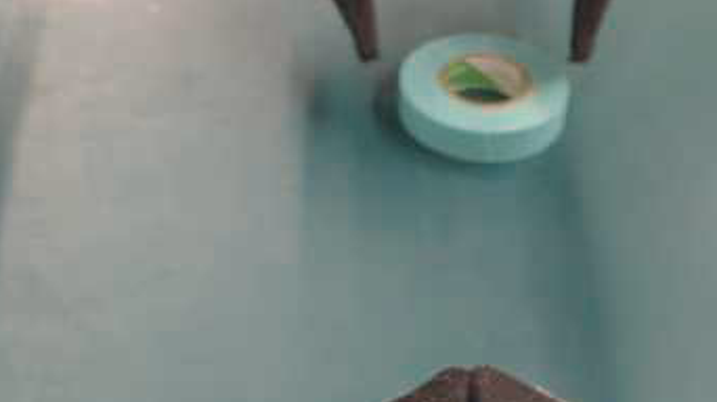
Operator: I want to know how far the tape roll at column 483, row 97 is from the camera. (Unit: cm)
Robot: 43.3
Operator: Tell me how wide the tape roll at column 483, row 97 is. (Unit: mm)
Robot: 54
